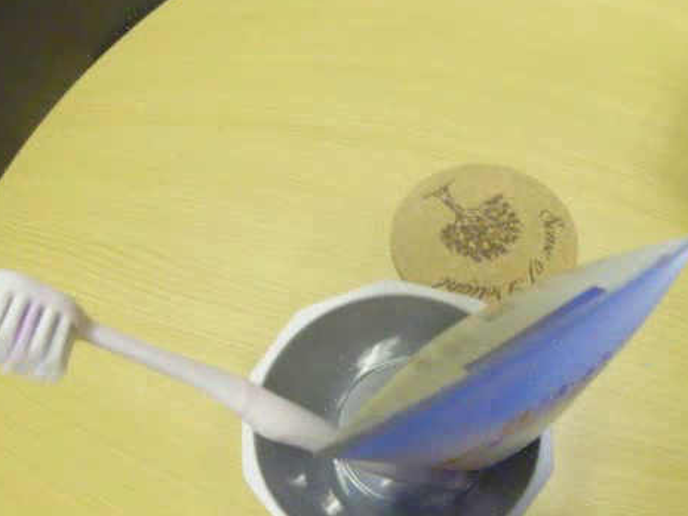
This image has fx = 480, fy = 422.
What distance is the wooden table at (147, 189) from the camera at?
Options: 18 in | 10 in
Answer:
10 in
4 in: is the spot at pixel (230, 227) farther than that from the camera?
Options: Yes | No
Answer:
Yes
Determine the distance from the wooden table at (147, 189) to the spot at pixel (33, 95).
Options: 7 in | 18 in | 11 in
Answer:
11 in
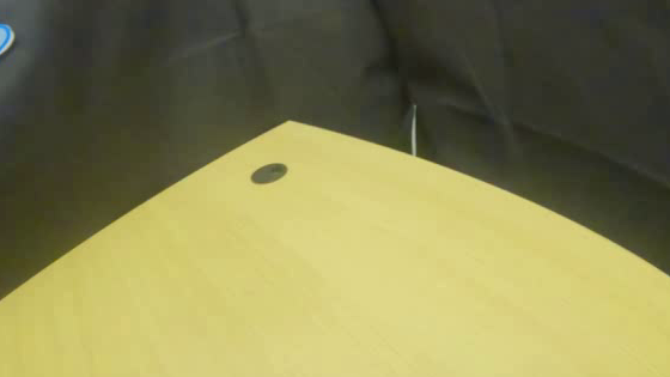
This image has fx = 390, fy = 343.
What distance is the bench at (370, 315) from the camera at?
Options: 12 in | 20 in
Answer:
12 in
10 in: is the spot at pixel (229, 77) farther than that from the camera?
Options: No | Yes
Answer:
Yes
Determine the distance from the bench at (370, 315) to the spot at pixel (46, 293).
Options: 11 in | 57 in | 32 in | 19 in
Answer:
19 in
